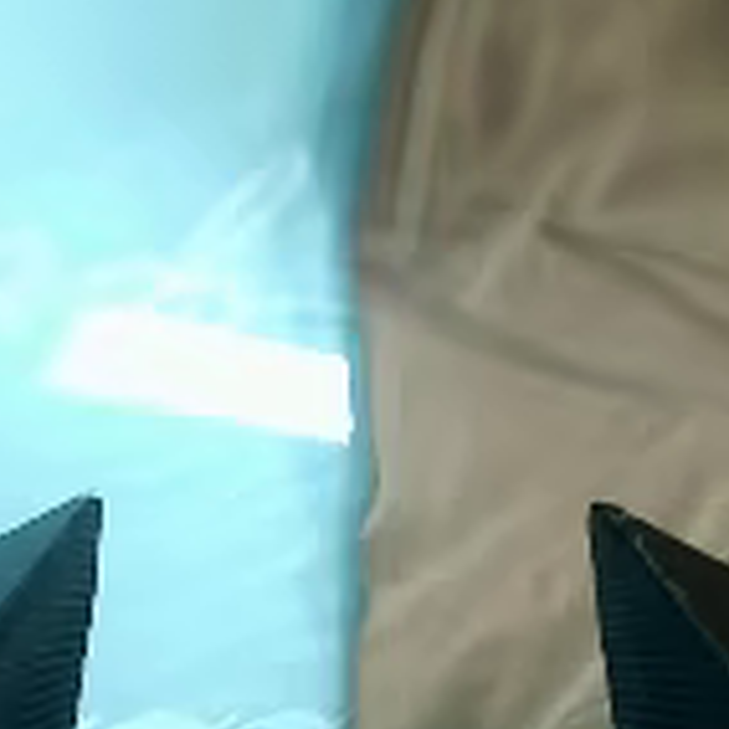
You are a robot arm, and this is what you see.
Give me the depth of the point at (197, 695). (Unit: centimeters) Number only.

30.0

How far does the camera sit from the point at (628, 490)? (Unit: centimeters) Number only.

30.5

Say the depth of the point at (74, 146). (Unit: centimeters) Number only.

19.7

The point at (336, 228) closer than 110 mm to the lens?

no

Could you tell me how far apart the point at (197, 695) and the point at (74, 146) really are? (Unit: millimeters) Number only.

155

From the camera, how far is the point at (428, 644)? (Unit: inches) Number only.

12.4

